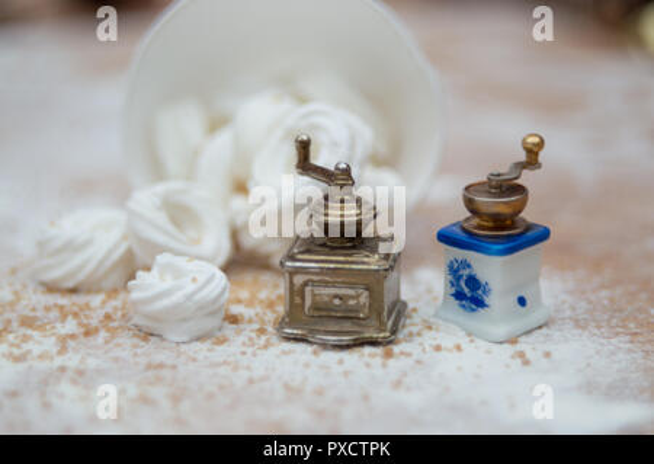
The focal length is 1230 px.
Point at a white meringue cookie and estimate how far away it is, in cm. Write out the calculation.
Position in the image: (324, 143)
Endpoints: (255, 160), (369, 127)
Apparent size = sqrt((369 - 255)**2 + (160 - 127)**2) = 119 px
Physical size ~ 3.7 cm
Depth = focal length * physical size / apparent size = 1230 * 3.7 / 119 = 38.2 cm
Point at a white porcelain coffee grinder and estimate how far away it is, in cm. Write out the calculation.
Position in the image: (496, 256)
Endpoints: (484, 339), (526, 136)
Apparent size = sqrt((526 - 484)**2 + (339 - 136)**2) = 207 px
Physical size ~ 5.7 cm
Depth = focal length * physical size / apparent size = 1230 * 5.7 / 207 = 33.9 cm
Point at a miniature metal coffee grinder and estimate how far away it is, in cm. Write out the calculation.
Position in the image: (339, 268)
Endpoints: (307, 136), (350, 344)
Apparent size = sqrt((350 - 307)**2 + (344 - 136)**2) = 212 px
Physical size ~ 5.8 cm
Depth = focal length * physical size / apparent size = 1230 * 5.8 / 212 = 33.7 cm
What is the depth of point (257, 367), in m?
0.324
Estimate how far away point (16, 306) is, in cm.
36.4
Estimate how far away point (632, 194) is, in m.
0.461
